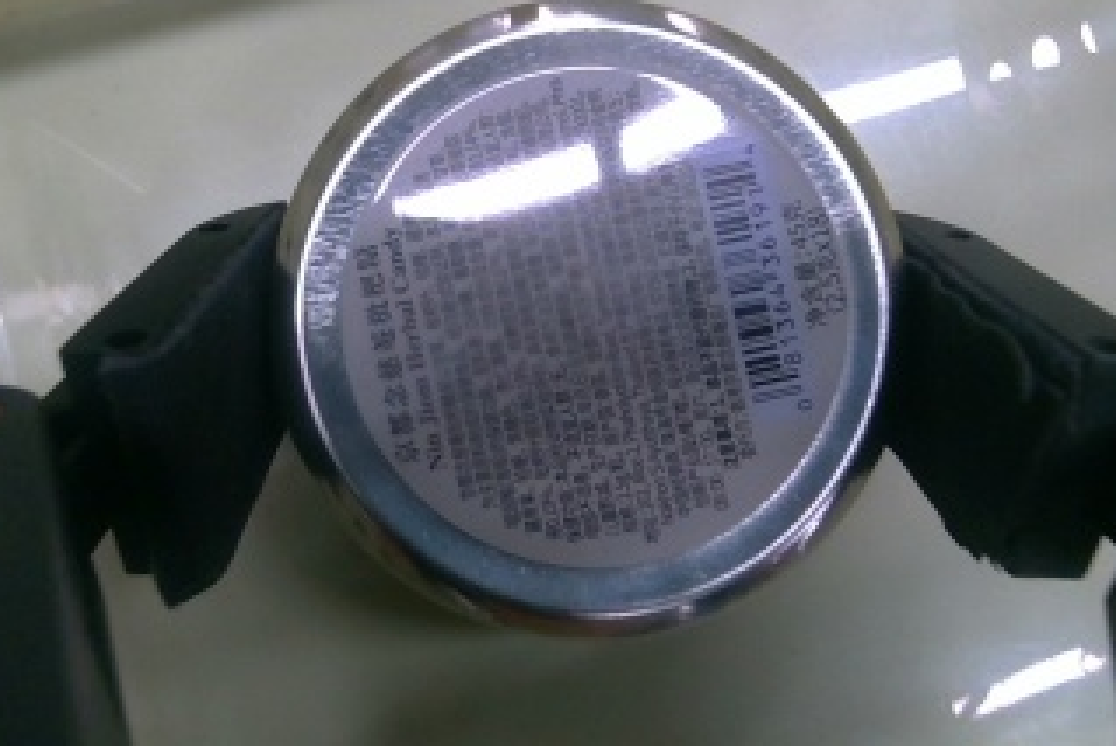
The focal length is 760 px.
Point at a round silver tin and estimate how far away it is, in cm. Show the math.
Location: (589, 246)
Edges: (589, 1), (589, 632)
Span in pixels = 632 − 1 = 631 px
Physical span ≈ 5.7 cm
Distance = focal length × physical span / span in pixels = 760 × 5.7 / 631 = 6.9 cm
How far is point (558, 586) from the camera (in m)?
0.068
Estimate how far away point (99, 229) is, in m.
0.095
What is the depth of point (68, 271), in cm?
9.4
